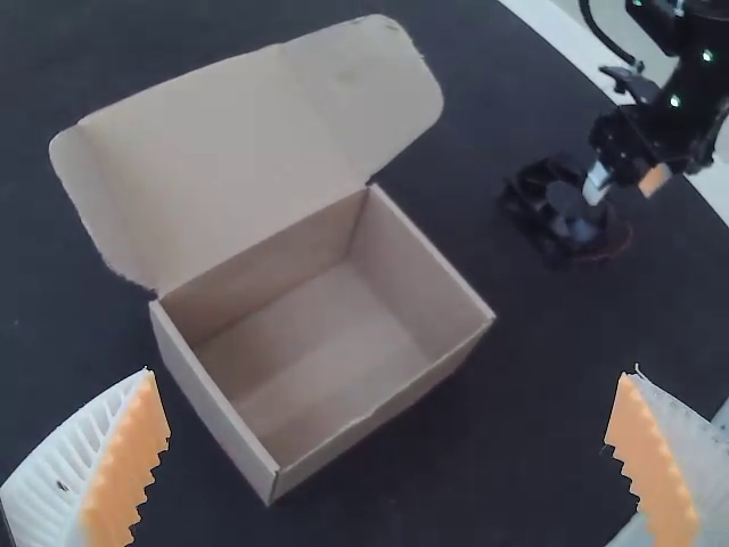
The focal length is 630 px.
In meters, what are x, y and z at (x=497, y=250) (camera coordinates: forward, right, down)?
(0.546, 0.091, -0.030)

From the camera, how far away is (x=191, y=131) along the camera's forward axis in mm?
373

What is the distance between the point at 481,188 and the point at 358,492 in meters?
0.309

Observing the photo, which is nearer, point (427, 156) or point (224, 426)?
point (224, 426)

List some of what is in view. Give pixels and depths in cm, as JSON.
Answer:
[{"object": "black table mat", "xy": [547, 377], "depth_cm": 48.9}]

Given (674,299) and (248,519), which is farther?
(674,299)

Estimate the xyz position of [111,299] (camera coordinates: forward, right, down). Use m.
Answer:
(0.432, -0.213, 0.011)

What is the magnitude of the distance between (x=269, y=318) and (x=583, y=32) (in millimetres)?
583

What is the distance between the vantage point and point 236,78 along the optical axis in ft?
1.301

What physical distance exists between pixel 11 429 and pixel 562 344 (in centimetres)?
44.4

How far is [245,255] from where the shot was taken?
381mm

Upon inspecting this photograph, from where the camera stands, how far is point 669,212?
0.642 meters

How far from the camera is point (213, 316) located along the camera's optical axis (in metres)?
0.411

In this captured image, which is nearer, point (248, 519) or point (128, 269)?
point (128, 269)

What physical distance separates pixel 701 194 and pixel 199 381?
621mm

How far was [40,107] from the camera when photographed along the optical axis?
512mm

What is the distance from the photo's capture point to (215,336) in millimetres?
435

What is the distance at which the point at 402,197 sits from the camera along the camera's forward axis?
0.551m
